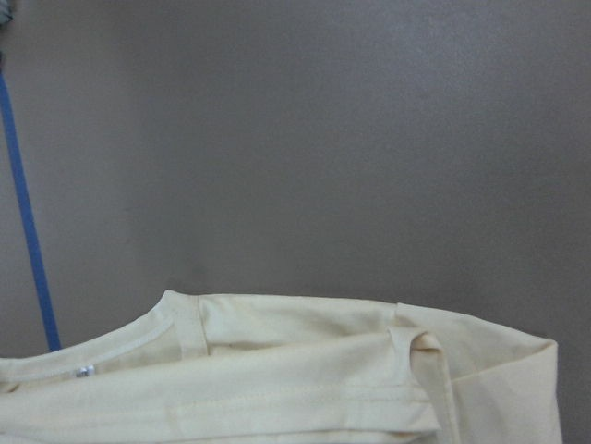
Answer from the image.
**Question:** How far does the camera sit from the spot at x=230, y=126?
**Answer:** 26.1 centimeters.

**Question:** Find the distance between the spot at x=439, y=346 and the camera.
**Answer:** 20.7 centimeters.

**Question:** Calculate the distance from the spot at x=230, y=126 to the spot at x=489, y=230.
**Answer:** 15.8 centimeters.

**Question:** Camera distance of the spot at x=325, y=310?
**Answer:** 22.9 centimeters.

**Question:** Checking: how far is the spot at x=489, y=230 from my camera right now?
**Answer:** 21.5 centimeters.

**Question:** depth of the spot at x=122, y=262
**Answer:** 27.5 centimeters.

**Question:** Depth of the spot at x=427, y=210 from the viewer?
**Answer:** 22.4 centimeters.

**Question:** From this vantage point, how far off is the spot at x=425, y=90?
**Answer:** 23.0 centimeters.

